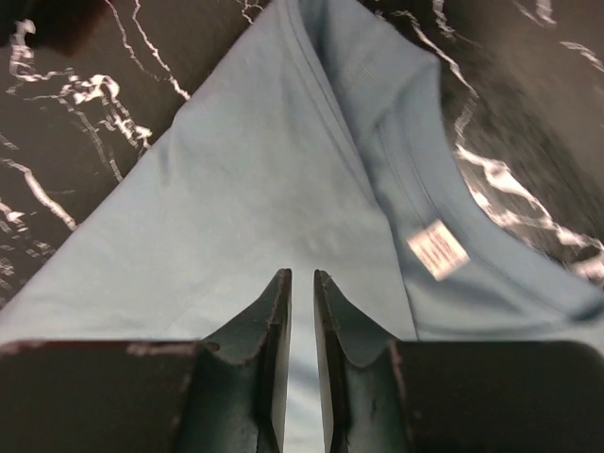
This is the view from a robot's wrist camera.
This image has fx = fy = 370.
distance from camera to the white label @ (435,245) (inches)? Roughly 7.3in
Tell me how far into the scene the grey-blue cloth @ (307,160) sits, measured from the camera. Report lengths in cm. Roughly 19.5cm
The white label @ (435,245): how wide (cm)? Roughly 1.9cm
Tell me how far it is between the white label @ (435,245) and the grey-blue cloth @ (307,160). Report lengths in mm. Roughly 79mm
